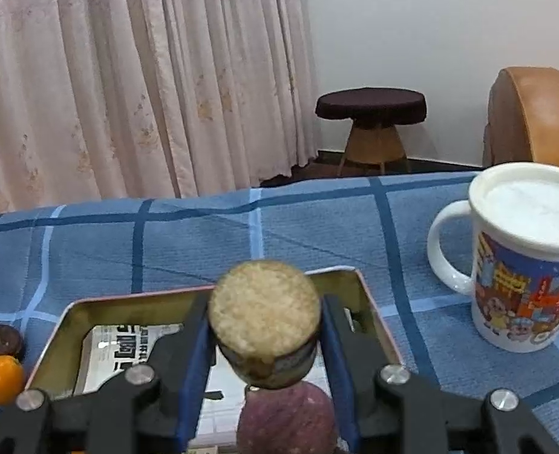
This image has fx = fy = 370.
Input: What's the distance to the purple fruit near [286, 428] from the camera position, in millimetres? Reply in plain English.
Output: Around 137 millimeters.
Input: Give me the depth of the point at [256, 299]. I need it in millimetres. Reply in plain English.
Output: About 109 millimeters.
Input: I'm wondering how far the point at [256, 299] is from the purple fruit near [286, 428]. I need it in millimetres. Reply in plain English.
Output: approx 69 millimeters
